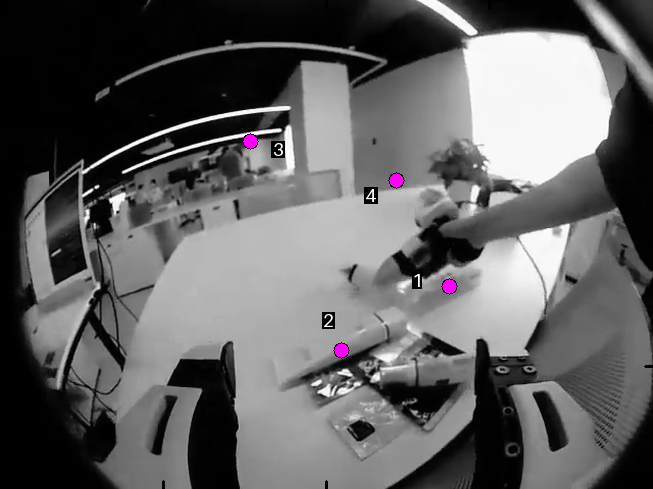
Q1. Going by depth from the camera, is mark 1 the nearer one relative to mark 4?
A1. Yep

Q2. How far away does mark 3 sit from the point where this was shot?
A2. 4360 mm

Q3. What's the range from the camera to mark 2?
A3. 248 mm

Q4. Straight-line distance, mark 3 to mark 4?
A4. 3736 mm

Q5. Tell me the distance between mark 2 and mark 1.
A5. 229 mm

